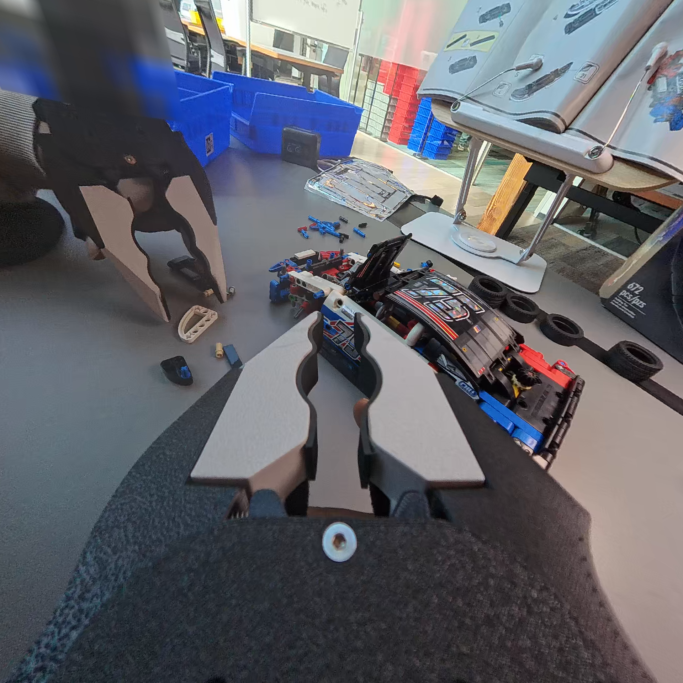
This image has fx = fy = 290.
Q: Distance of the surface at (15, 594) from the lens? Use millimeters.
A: about 120 mm
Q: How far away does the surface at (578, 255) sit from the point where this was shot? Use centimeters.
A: about 264.3 cm
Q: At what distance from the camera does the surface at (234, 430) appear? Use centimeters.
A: about 7.4 cm
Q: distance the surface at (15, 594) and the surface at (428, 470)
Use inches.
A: about 7.2 in
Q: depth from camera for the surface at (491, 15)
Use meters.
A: about 0.364 m
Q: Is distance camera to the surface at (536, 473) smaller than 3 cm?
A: no
